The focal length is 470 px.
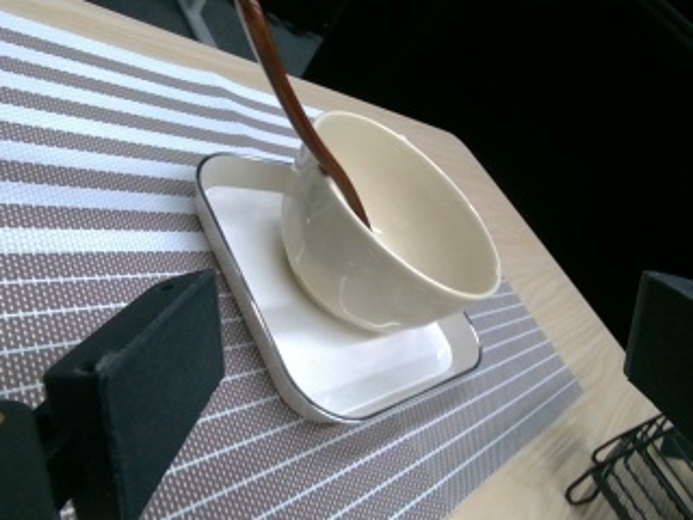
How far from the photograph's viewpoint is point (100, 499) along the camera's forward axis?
0.206 ft

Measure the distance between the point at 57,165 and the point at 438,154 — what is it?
406 millimetres

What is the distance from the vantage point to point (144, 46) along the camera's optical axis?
0.301m

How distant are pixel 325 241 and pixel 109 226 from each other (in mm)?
89

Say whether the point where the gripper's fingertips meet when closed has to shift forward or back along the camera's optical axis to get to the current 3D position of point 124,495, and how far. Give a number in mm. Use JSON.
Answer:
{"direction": "back", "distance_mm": 48}

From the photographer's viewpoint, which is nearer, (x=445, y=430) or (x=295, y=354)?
(x=295, y=354)

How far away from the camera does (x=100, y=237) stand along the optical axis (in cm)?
19.5

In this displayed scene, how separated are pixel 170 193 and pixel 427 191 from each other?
0.142 metres

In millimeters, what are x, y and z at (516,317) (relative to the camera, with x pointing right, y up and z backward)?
(143, -48, -385)

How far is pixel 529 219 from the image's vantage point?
1405 mm

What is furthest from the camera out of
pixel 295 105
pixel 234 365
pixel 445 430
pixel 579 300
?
pixel 579 300

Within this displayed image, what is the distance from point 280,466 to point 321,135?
15.0 centimetres

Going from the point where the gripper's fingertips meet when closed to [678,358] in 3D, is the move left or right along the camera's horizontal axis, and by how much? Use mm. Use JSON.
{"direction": "right", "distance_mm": 40}

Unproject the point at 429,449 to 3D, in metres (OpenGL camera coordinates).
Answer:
(0.041, -0.094, -0.229)

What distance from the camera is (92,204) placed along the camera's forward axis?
20.3 cm

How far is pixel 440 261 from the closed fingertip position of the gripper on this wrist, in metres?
0.161

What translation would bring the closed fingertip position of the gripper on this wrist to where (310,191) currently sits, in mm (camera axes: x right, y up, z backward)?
(-34, 35, -89)

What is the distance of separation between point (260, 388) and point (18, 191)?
0.119m

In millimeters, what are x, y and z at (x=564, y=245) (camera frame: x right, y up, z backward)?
(644, 42, -1340)

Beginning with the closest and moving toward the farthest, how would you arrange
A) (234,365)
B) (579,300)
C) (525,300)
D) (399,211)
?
(234,365) → (399,211) → (525,300) → (579,300)

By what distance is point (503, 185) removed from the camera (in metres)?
1.450

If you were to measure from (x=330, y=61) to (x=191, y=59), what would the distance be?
1271mm

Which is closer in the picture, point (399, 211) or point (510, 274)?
point (399, 211)

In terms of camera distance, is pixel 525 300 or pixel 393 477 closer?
pixel 393 477

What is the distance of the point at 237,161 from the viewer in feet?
0.830

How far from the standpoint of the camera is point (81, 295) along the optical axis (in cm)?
17.5

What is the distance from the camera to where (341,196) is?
7.41 inches
